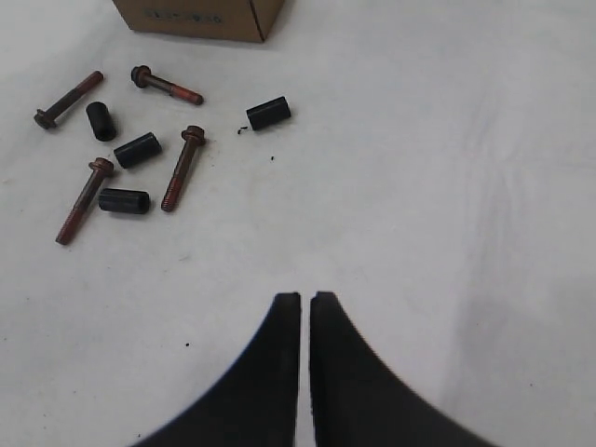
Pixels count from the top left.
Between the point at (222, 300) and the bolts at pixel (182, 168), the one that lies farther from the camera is the bolts at pixel (182, 168).
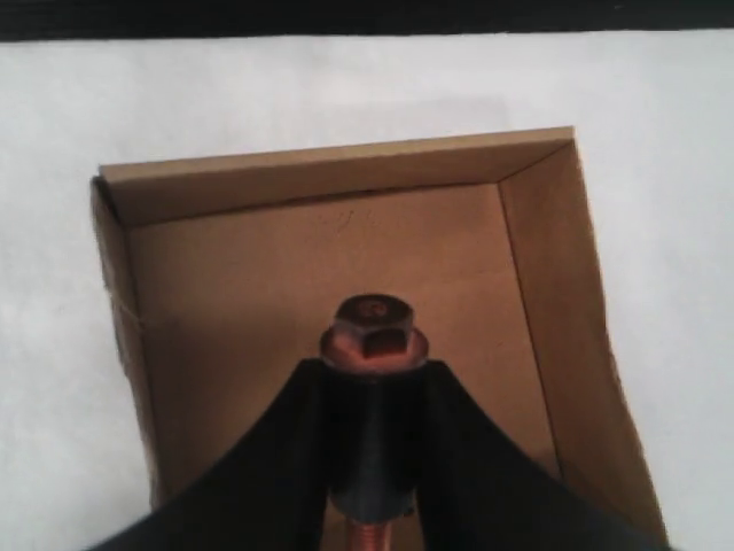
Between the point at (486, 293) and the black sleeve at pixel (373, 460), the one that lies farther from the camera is the point at (486, 293).
